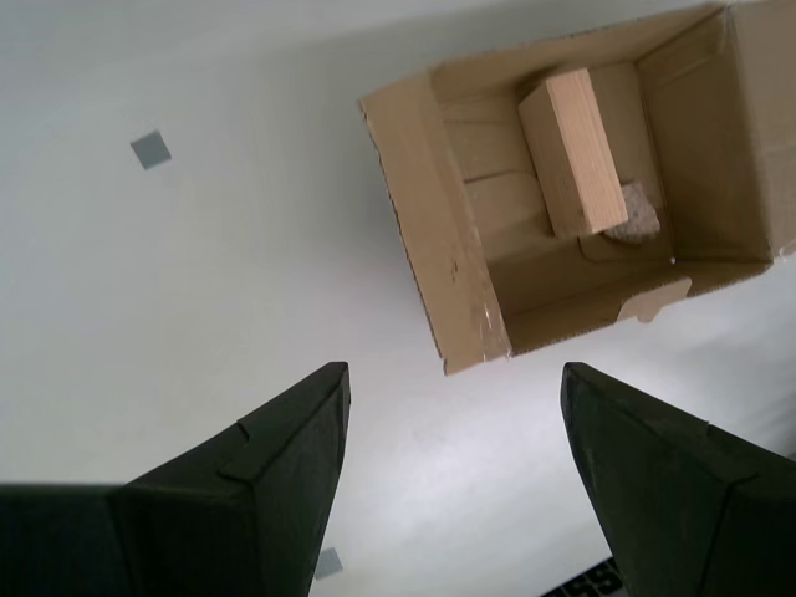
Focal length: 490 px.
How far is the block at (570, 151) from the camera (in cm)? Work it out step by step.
Real span ≈ 12.3 cm
Edge pixels: (550, 79), (593, 233)
Apparent span = √((593 − 550)² + (233 − 79)²) = 160 px
Distance = focal length × real span ÷ apparent span = 490 × 12.3 ÷ 160 = 37.7 cm
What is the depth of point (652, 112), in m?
0.446
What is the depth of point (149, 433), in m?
0.399
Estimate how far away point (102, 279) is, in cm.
38.2
